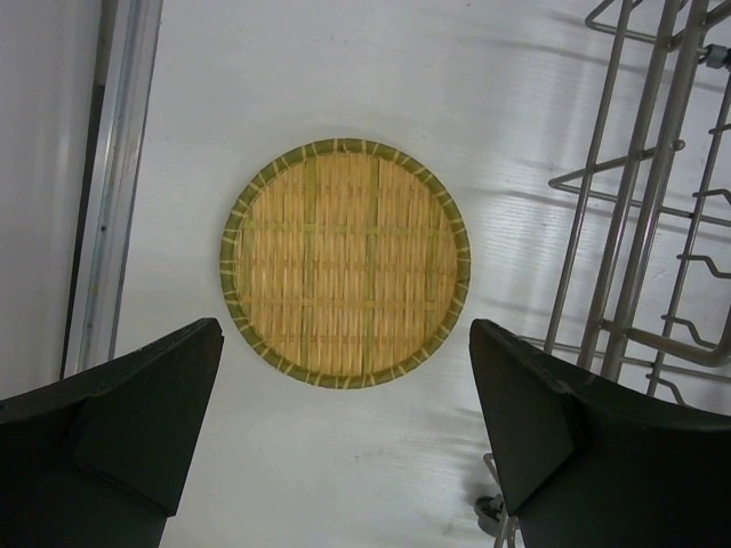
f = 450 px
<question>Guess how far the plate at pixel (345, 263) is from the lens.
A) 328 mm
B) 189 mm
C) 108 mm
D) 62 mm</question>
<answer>A) 328 mm</answer>
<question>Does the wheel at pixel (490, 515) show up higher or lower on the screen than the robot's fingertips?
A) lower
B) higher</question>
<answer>A) lower</answer>
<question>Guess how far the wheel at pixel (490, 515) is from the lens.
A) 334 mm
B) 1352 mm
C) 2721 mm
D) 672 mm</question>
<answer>A) 334 mm</answer>
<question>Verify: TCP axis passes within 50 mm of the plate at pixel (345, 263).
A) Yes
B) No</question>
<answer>B) No</answer>
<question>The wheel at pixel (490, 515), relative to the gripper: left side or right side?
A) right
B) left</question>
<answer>A) right</answer>
